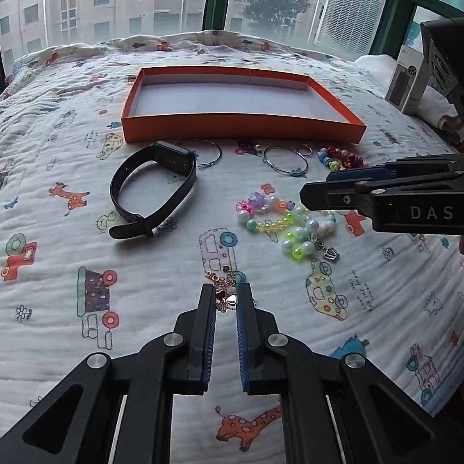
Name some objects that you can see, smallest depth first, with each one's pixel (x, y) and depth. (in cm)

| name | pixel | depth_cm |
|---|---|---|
| colorful beaded bracelet | [303, 235] | 18.6 |
| black fitness band | [181, 161] | 20.9 |
| orange box lid | [183, 102] | 31.6 |
| white box | [410, 76] | 41.0 |

